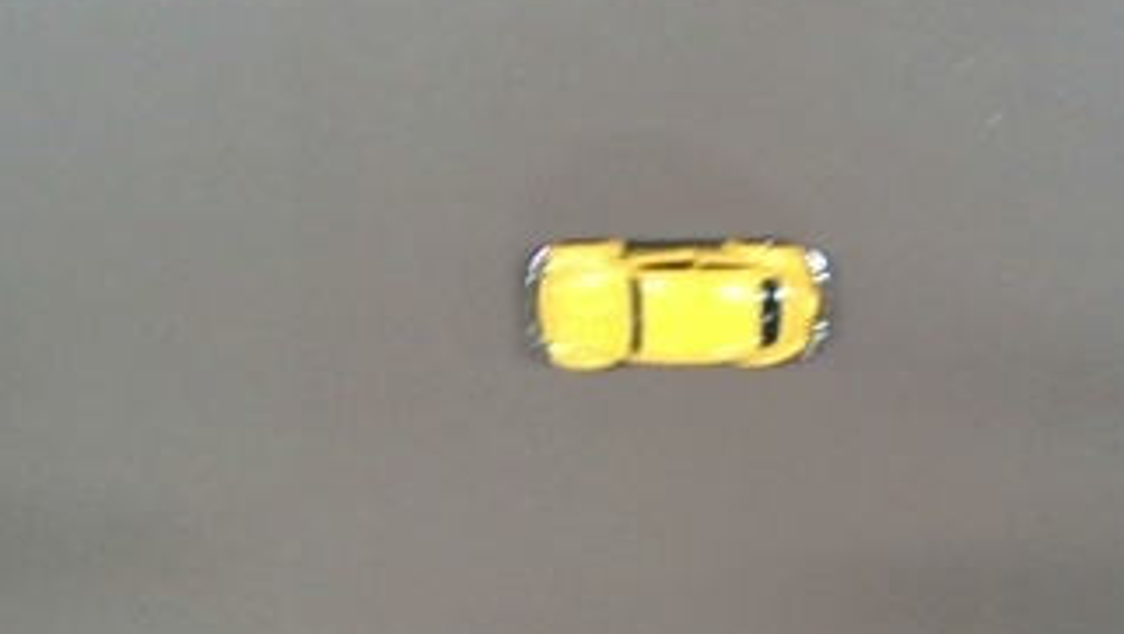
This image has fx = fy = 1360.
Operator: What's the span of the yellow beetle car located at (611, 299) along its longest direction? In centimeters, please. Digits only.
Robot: 11.4
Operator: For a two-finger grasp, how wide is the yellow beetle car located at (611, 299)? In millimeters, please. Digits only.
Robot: 46
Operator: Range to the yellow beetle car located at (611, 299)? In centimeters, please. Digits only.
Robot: 50.1
